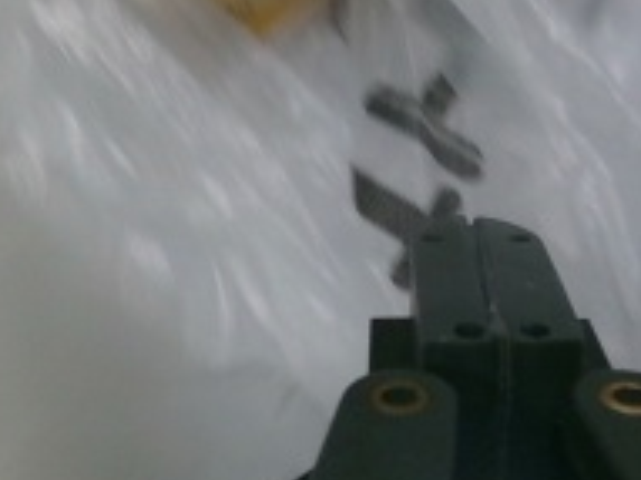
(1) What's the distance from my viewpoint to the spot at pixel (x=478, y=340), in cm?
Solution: 7.8 cm
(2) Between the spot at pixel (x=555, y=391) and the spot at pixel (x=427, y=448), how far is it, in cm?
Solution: 2.1 cm
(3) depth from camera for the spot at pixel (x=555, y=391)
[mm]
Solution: 77 mm
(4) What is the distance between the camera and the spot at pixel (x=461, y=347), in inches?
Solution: 3.0 in
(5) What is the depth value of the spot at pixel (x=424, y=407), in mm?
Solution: 68 mm
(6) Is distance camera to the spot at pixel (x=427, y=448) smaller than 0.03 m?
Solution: No
